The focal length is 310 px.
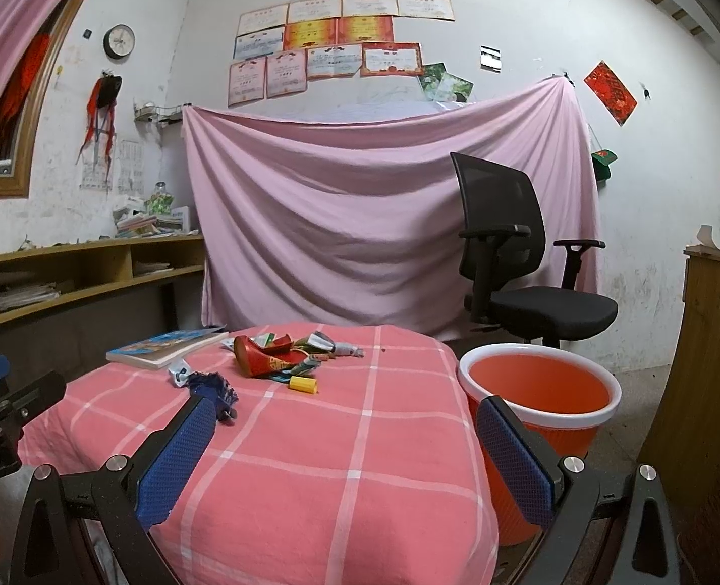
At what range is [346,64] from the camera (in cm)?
116.2

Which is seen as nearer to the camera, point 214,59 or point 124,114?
point 124,114

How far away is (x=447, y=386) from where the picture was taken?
35.3cm

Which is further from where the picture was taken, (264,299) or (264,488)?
(264,299)

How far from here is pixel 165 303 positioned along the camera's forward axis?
54.40 inches

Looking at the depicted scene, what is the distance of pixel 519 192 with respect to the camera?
1084mm

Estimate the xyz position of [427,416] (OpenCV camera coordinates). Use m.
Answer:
(0.069, 0.123, 0.289)

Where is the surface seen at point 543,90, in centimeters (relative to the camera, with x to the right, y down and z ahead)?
(89.7, -98.3, 106.4)

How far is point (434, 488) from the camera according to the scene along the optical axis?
7.36 inches

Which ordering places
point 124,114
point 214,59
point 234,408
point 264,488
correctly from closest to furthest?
point 264,488, point 234,408, point 124,114, point 214,59

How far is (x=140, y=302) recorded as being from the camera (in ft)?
4.014

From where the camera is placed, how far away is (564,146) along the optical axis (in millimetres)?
1081

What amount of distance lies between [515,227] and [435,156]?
631mm

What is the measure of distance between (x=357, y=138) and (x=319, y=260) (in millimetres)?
539

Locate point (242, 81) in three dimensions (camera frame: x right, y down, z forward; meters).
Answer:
(-0.562, -1.068, 1.204)

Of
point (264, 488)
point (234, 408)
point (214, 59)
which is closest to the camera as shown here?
point (264, 488)

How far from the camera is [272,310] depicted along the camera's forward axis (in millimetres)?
1261

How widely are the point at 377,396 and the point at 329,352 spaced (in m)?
0.145

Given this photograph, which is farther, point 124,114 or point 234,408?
point 124,114

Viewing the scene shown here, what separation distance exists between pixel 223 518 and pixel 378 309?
1.127m

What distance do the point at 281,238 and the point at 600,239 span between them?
1.419m

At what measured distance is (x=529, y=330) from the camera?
2.363 feet

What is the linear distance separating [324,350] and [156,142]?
156.0 centimetres
